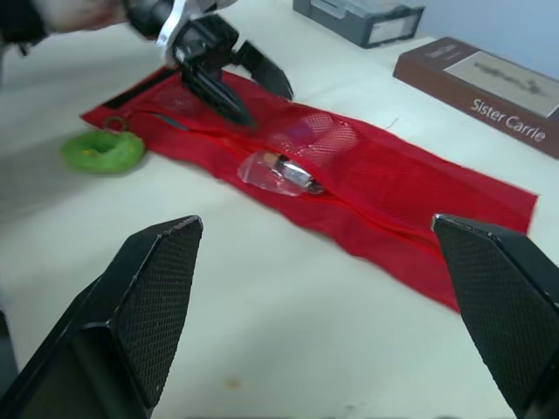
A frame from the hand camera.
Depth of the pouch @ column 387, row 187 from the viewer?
~34.0 centimetres.
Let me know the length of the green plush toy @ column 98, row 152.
~8.1 centimetres.
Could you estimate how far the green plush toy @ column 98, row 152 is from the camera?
~34.2 centimetres.
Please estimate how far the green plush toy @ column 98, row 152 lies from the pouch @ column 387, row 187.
~29.6 centimetres.
